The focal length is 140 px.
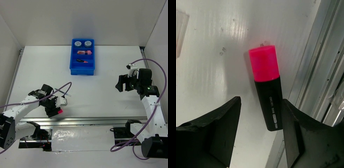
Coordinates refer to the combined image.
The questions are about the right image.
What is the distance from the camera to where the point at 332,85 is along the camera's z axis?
0.559 feet

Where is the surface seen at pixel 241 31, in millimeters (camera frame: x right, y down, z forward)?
(-18, -51, 134)

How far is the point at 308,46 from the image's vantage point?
143 mm

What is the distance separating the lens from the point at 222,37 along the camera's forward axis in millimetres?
136

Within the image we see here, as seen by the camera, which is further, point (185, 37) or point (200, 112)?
point (200, 112)

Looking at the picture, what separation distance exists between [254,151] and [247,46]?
151 mm

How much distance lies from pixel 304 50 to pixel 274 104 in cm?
6.7

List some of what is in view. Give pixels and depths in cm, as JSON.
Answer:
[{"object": "pink-black highlighter", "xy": [267, 91], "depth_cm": 14.6}, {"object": "metal rail", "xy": [328, 70], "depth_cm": 16.2}]

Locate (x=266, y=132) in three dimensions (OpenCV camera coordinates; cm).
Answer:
(0.9, 6.6, 18.7)

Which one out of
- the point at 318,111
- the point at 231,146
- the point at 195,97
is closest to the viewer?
the point at 231,146

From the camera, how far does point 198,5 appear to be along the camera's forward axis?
0.124 metres

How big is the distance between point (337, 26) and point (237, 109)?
0.442 ft

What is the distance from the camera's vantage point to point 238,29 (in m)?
0.133

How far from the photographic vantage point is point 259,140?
19.3 centimetres

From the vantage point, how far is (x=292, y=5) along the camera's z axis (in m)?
0.126

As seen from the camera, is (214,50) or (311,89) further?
(311,89)

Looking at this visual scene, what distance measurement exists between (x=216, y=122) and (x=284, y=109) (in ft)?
0.192

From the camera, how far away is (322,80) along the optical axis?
0.165 meters
